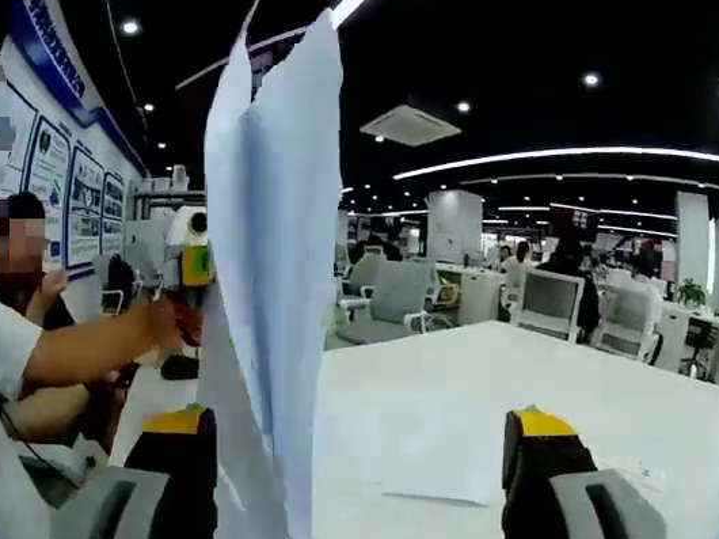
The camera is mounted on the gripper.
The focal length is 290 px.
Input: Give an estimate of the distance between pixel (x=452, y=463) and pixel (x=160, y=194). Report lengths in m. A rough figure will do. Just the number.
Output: 5.2
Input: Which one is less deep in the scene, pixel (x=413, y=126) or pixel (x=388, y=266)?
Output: pixel (x=388, y=266)
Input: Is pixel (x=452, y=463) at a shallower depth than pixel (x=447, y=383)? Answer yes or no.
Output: Yes
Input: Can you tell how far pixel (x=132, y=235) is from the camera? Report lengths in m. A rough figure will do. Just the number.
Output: 3.3
